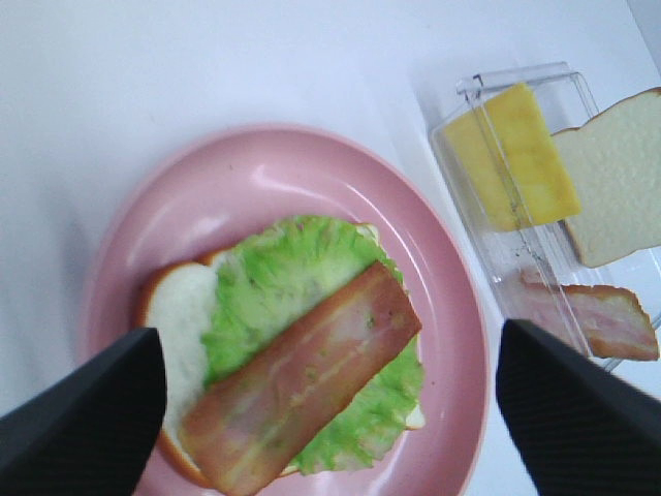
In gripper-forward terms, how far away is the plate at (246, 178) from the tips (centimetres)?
Still 15.0 cm.
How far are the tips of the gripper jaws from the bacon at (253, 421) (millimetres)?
Around 105 mm to the bacon at (253, 421).
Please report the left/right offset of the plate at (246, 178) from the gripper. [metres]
0.040 m left or so.
